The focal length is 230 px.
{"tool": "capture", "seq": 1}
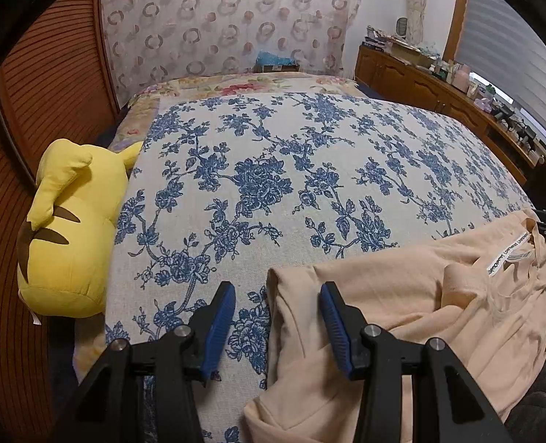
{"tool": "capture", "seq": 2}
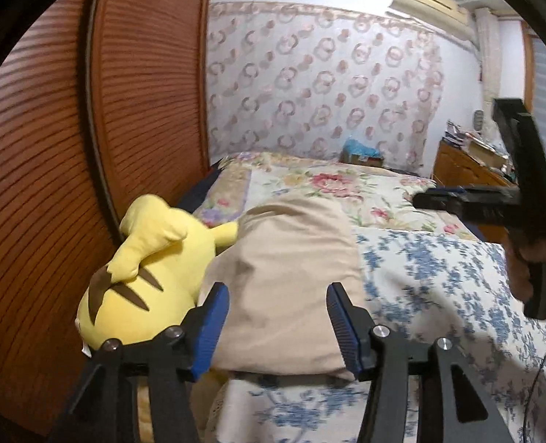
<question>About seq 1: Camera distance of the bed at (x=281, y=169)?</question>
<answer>7.6 inches</answer>
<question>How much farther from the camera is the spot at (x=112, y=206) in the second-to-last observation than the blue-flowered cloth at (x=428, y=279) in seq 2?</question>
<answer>5.3 inches</answer>
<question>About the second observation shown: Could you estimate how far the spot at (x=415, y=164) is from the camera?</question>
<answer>74.4 inches</answer>
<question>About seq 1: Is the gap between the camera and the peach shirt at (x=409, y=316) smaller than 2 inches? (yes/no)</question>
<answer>no</answer>
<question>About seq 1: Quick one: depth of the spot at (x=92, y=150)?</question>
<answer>13.7 inches</answer>
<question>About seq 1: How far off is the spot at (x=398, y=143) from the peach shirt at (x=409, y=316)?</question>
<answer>8.9 inches</answer>
